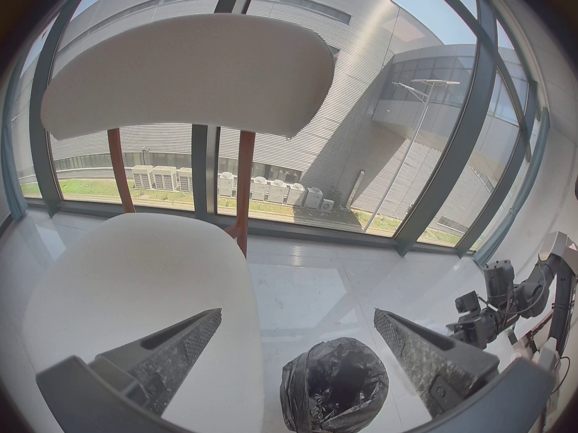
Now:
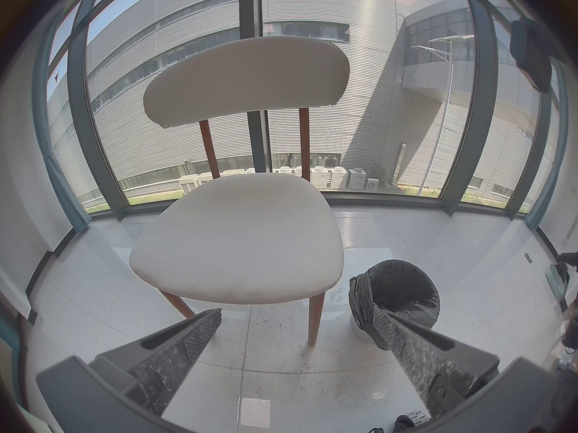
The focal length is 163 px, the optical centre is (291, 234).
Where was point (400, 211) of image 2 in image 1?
[352, 251]
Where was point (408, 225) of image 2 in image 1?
[359, 269]
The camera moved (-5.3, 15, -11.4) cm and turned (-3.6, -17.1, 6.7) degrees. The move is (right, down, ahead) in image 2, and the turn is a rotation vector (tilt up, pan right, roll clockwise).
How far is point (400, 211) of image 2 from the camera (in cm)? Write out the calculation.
Same point in image 1: (352, 251)
Lens distortion: too large to triangulate
Estimated depth ~ 100.5 cm
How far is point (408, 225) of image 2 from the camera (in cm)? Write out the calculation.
Same point in image 1: (359, 269)
Lens distortion: too large to triangulate
Estimated depth ~ 89.7 cm
